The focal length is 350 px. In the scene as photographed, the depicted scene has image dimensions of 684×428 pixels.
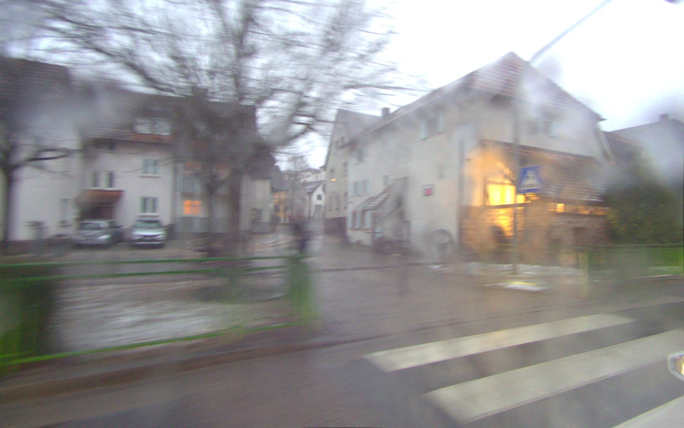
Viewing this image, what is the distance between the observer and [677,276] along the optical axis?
988 cm

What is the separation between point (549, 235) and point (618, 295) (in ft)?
24.2

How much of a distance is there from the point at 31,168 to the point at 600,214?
27280 mm

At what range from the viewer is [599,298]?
23.0 feet

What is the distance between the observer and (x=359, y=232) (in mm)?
25263

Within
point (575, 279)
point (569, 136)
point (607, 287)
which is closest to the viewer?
point (607, 287)

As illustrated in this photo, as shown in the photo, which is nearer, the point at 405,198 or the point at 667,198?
the point at 667,198

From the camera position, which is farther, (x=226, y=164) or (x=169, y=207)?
(x=169, y=207)

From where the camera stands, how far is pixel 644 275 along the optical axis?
959 centimetres

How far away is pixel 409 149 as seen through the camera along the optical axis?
19910mm

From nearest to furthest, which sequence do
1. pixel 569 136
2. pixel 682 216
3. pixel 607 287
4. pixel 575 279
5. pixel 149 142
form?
pixel 607 287
pixel 575 279
pixel 682 216
pixel 569 136
pixel 149 142

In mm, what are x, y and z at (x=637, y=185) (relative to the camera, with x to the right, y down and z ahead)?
(11447, -1177, 13724)

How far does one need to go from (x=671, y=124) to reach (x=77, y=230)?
170 ft

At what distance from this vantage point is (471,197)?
16.1m

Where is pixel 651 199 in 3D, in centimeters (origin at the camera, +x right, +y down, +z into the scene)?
(1191, -63, 1361)

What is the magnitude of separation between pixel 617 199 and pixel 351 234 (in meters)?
16.4

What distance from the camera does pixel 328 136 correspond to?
9600 millimetres

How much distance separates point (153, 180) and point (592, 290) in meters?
26.2

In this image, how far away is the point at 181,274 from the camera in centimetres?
872

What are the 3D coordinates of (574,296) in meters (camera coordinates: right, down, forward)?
(4.64, 1.55, 7.10)

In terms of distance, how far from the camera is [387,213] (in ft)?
66.1

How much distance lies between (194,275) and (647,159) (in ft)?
57.0

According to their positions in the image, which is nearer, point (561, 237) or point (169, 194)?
point (561, 237)
